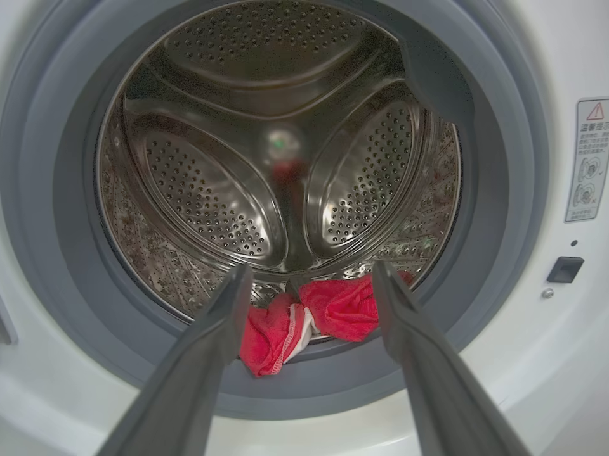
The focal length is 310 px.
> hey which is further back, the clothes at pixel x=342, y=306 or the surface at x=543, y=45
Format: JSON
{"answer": "clothes at pixel x=342, y=306"}
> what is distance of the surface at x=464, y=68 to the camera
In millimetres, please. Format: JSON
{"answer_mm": 153}
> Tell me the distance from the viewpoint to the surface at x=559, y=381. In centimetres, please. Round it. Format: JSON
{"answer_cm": 26}
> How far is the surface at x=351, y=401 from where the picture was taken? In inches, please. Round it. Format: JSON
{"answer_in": 11}
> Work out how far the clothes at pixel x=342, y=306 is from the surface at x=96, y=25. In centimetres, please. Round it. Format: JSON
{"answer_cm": 28}
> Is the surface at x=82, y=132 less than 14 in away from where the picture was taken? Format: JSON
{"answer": true}
